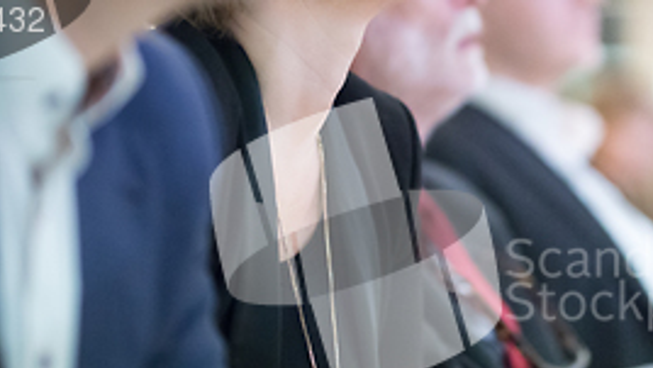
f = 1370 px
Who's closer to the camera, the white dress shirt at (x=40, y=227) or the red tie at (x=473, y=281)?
The white dress shirt
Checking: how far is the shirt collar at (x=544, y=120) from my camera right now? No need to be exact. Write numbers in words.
Two hundred twenty centimetres
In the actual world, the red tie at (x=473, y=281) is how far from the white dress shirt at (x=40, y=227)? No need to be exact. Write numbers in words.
Sixty-two centimetres
